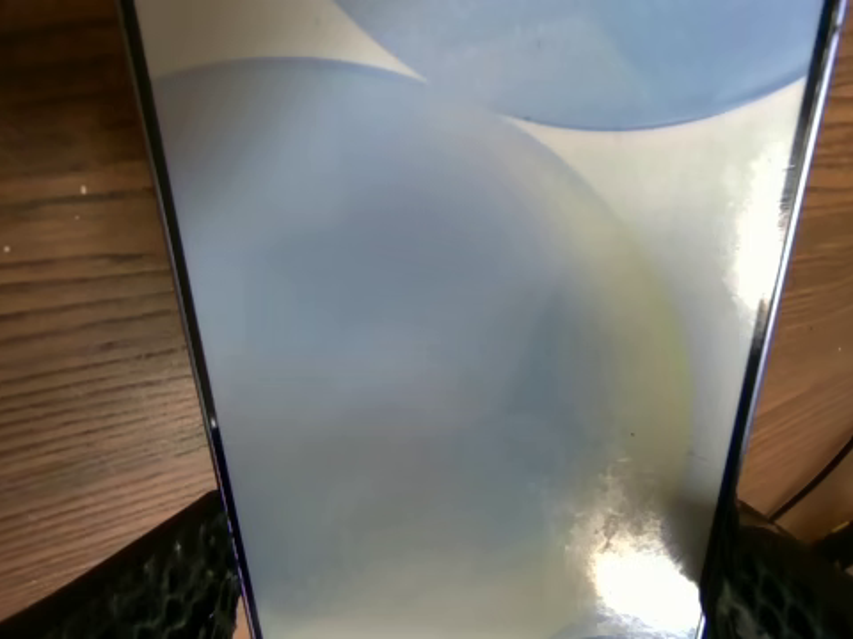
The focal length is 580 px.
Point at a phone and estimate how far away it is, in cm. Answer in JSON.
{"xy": [480, 180], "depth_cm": 6.4}
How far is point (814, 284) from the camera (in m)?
0.26
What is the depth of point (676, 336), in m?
0.07
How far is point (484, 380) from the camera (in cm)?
7.3
